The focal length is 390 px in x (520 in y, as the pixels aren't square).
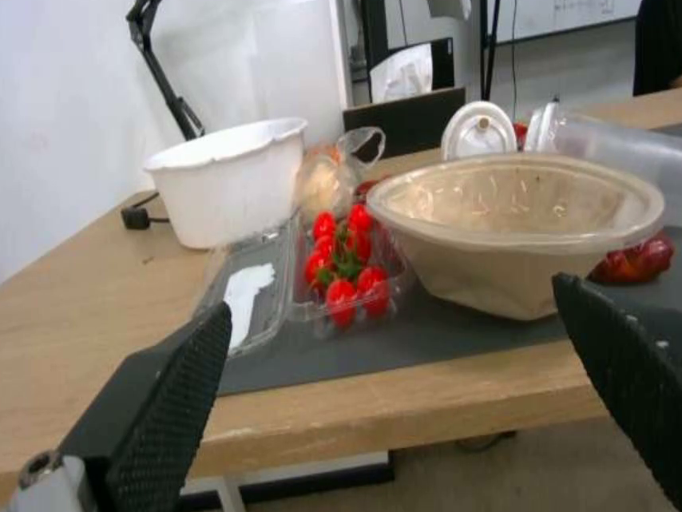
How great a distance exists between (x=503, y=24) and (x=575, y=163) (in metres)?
2.475

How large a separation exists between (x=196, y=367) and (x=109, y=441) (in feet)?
0.091

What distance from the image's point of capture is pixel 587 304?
100 millimetres

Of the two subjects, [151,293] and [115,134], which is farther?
[115,134]

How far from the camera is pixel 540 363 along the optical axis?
9.50 inches

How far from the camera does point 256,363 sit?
0.295 metres

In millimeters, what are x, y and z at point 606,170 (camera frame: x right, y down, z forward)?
(195, -47, 275)

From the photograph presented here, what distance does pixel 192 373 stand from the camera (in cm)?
9.5

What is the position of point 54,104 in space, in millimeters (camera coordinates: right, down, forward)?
(-603, -240, 845)

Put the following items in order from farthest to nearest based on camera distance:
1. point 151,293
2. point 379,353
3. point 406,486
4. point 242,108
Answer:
point 406,486 > point 242,108 > point 151,293 > point 379,353

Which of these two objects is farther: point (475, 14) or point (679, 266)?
point (475, 14)

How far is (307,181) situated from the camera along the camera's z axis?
1.688 ft

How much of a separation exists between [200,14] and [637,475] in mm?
1354

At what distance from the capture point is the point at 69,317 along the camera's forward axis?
1.420 ft

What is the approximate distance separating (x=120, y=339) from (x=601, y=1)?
117.09 inches

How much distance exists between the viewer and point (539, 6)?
2364 mm

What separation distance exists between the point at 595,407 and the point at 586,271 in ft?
0.200

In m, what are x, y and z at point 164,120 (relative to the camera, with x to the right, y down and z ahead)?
(-0.375, -0.217, 0.855)

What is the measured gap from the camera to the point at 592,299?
9.8 centimetres

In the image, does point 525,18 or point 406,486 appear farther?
point 525,18

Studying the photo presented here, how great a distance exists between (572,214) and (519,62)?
2.865 metres

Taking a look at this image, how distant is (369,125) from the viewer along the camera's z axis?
729mm

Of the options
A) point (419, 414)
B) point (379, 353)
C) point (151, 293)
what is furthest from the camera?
point (151, 293)
